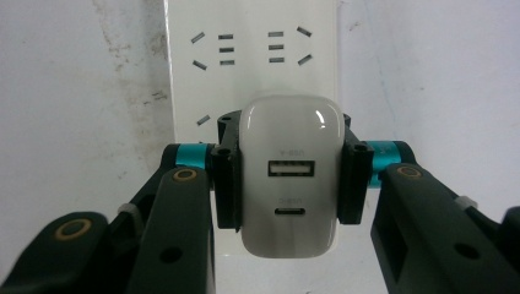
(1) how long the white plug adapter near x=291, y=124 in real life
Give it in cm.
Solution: 6.0 cm, roughly.
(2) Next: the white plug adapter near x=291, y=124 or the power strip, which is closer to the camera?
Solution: The white plug adapter, by the look of it.
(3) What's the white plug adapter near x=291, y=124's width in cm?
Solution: Around 3.3 cm, I'd say.
